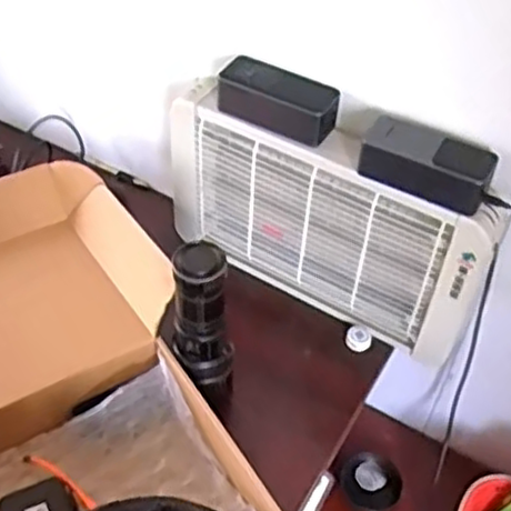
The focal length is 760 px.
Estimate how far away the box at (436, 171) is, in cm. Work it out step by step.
Edges: (363, 140), (489, 188)
True span ≈ 13.7 cm
Apparent span = sqrt((489 - 363)^2 + (188 - 140)^2) = 135 px
Depth = focal length * true span / apparent span = 760 * 13.7 / 135 = 77.1 cm
